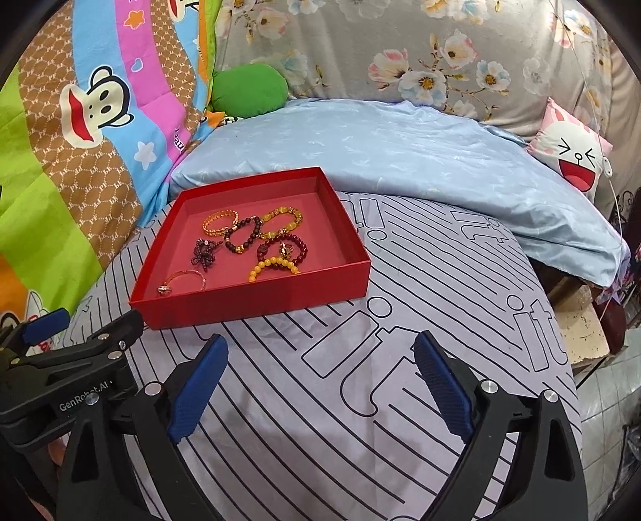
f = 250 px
Compared with the shallow red box at 256,299, is the surface at 492,387 farther from the camera? (Y/N)
Answer: N
Depth ordering question: the surface at 388,384 in front of the surface at 426,326 relative to the camera? (Y/N)
Answer: Y
How much farther into the scene does the surface at 367,194 lie than the surface at 330,279 in mm? Leave out the unit.
Answer: 177
Find the depth of the surface at 481,236. [mm] Leave out the unit.
Answer: 323
Is the surface at 415,86 less than 400mm from the camera? (Y/N)
Answer: N
What's the spatial distance between the shallow red box at 256,299 and the surface at 492,387 in mm? Leave out the unit.
Answer: 194
I'd like to know the distance between the surface at 330,279 and the surface at 415,86. [mm] Leave out the unit.
Answer: 1086
